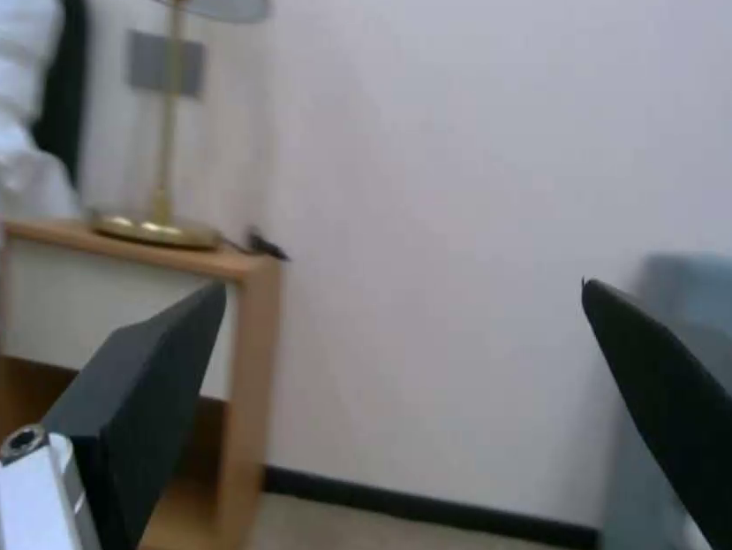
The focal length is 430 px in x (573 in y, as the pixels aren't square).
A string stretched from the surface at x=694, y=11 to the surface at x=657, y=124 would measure 19 centimeters.
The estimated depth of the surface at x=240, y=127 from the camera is 99 centimeters.
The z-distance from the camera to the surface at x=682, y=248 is 99 centimeters.
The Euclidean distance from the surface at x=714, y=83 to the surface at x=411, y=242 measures 72 centimeters.
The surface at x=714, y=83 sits 97 centimeters from the camera.
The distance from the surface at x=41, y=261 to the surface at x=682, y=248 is 128 centimeters.
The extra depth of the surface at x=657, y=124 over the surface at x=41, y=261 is 31 centimeters.
